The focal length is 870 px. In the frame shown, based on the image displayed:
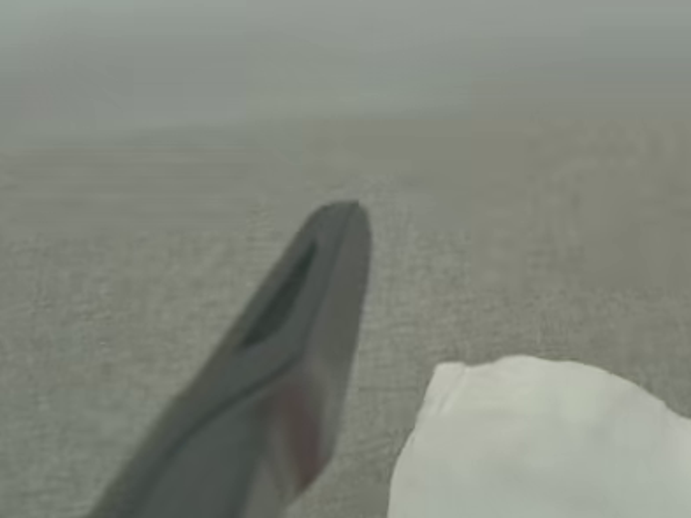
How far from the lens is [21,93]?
53.0cm

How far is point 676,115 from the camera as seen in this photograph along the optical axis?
325 mm

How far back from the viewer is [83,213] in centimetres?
32.2

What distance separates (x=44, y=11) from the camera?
0.481m

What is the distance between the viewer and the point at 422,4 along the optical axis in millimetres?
464

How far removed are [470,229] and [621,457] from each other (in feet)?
0.318

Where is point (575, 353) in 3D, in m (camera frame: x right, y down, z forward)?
(0.070, 0.030, 0.262)

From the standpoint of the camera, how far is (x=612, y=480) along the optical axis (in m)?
0.236

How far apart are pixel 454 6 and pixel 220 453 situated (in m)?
0.421

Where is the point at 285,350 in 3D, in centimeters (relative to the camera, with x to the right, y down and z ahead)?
(-0.5, 0.8, 8.5)

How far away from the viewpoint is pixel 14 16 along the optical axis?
0.486 m

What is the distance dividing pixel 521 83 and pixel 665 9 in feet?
0.320

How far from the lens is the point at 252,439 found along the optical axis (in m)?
0.078

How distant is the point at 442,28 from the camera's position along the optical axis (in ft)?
1.570

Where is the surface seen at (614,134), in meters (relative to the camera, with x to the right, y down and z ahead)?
(0.104, -0.049, 0.326)
